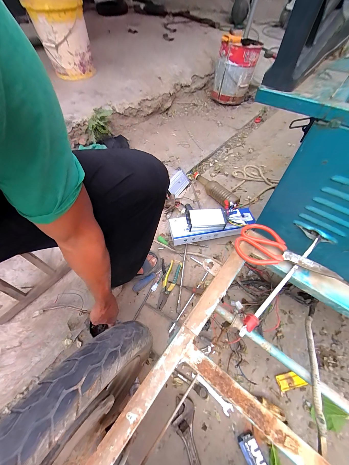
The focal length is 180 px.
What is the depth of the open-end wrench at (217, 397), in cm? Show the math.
Opposite edges: (198, 375), (230, 414)
Real size across the view ≈ 15.2 cm
Size in the image = √((230 − 198)² + (414 − 375)²) = 50 px
Distance from the camera = focal length × real size / size in the image = 180 × 15.2 / 50 = 54.7 cm
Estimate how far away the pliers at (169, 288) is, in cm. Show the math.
Opposite edges: (174, 261), (157, 309)
Real size across the view ≈ 20.0 cm
Size in the image = √((174 − 157)² + (309 − 261)²) = 51 px
Distance from the camera = focal length × real size / size in the image = 180 × 20.0 / 51 = 70.6 cm
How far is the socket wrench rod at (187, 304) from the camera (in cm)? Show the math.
Opposite edges: (207, 272), (169, 332)
Real size across the view ≈ 27.3 cm
Size in the image = √((207 − 169)² + (332 − 272)²) = 71 px
Distance from the camera = focal length × real size / size in the image = 180 × 27.3 / 71 = 69.2 cm
